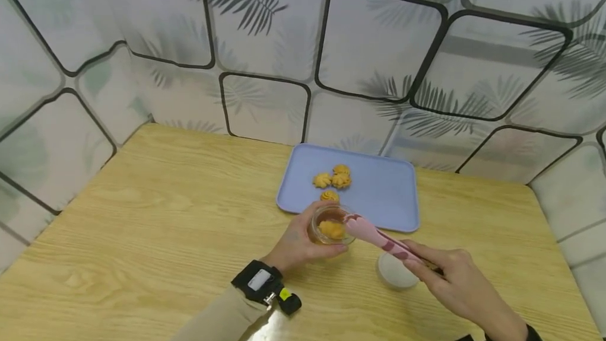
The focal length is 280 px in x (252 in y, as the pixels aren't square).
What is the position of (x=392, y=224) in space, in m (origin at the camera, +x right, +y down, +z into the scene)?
(0.188, 0.127, 0.590)

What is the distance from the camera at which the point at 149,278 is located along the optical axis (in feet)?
1.598

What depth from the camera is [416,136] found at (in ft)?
2.045

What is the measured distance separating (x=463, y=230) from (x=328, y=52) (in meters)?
0.478

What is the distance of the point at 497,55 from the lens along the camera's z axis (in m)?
0.453

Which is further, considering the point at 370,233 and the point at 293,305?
the point at 293,305

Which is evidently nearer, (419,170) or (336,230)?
(336,230)

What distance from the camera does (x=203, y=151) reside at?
690 mm

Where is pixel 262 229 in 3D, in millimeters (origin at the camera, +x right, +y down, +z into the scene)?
(-79, 129, 561)

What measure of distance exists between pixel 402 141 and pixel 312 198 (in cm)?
25.3

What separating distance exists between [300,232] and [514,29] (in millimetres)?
481

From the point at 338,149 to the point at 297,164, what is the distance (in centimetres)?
12.2

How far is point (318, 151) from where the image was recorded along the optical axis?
0.705 metres

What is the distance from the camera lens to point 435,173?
2.301ft

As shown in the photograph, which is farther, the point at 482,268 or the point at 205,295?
the point at 482,268

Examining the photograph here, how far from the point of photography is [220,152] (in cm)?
69.2

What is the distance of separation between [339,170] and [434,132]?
8.97 inches

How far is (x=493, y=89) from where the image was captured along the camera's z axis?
1.639 ft

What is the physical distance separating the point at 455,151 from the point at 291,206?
40.0 cm

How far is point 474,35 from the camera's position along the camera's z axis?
436mm

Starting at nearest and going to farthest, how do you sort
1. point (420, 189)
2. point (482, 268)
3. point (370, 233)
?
1. point (370, 233)
2. point (482, 268)
3. point (420, 189)

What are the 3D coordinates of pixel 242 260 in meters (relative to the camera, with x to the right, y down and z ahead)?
(-0.107, 0.178, 0.519)

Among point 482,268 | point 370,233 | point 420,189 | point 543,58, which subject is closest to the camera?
point 370,233
